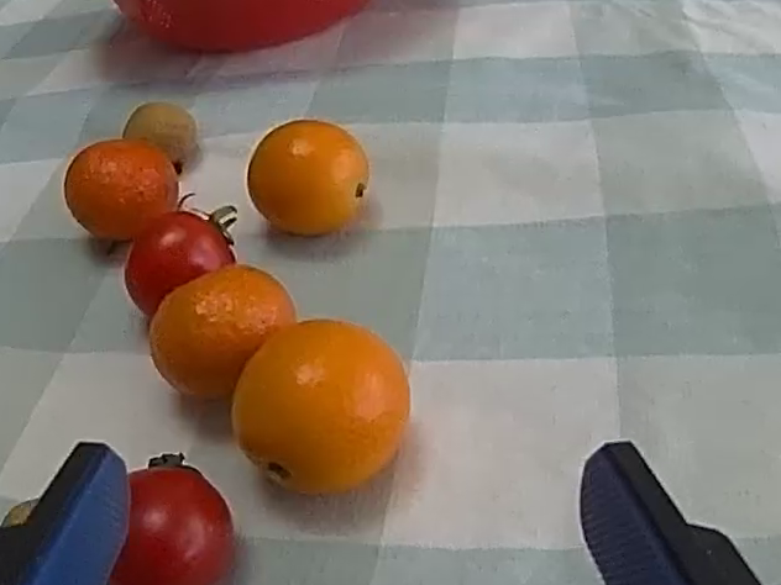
Starting from the glossy round orange at (323,400), which way in the image do you go to reach the tomato at (178,544): up or down? down
In the photo, is the glossy round orange at (323,400) further right or further left than the tomato at (178,544)? right
Does the glossy round orange at (323,400) have a width above 0.02 m? Reply YES or NO. YES
